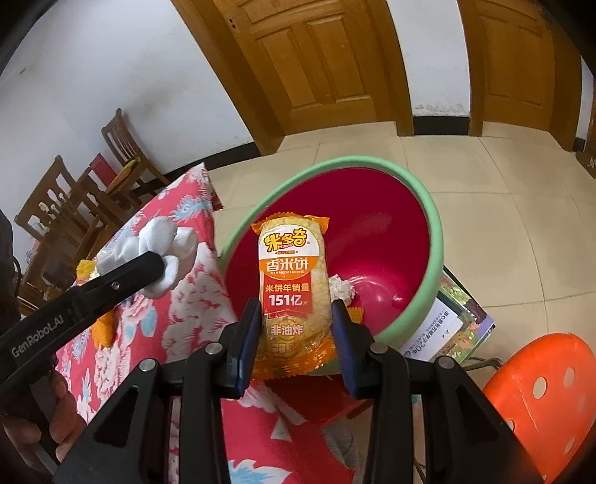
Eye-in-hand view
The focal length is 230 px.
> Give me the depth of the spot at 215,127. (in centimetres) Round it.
132
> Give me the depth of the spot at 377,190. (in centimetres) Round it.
26
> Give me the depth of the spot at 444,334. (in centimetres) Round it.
31
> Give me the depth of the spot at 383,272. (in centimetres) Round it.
40
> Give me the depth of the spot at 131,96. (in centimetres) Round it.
109
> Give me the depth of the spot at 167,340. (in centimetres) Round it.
19
